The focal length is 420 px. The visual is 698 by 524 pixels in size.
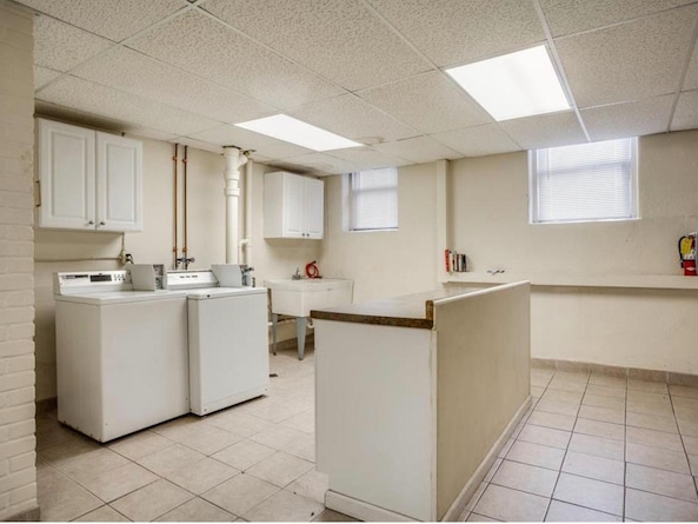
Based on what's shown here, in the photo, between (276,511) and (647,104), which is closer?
(276,511)

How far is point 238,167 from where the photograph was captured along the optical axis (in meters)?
4.75

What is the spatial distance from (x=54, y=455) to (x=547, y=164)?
206 inches

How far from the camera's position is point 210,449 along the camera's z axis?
9.15 feet

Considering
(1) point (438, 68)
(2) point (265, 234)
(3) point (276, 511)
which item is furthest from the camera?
(2) point (265, 234)

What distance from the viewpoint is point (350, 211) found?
6258 millimetres

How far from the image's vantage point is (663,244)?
413cm

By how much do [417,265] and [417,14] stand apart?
3742mm

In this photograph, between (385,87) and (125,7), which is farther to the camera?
(385,87)

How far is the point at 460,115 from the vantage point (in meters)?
3.61

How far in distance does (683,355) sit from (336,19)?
4437 mm

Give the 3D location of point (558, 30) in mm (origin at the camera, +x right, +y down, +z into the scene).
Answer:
(1143, -1265, 2265)

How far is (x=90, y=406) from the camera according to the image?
293 cm

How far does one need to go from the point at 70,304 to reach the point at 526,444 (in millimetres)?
3418

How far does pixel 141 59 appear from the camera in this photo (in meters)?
2.59

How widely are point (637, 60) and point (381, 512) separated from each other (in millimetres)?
2991

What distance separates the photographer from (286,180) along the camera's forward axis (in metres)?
5.45

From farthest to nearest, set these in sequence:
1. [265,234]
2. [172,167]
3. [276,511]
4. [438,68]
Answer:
[265,234]
[172,167]
[438,68]
[276,511]

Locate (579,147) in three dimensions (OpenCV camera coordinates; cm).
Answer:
(253, -125, 455)

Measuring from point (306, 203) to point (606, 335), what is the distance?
3932 mm

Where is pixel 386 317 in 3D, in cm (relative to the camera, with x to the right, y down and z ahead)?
(17, 25, 186)

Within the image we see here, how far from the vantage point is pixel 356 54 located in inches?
99.8

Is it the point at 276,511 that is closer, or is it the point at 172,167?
the point at 276,511
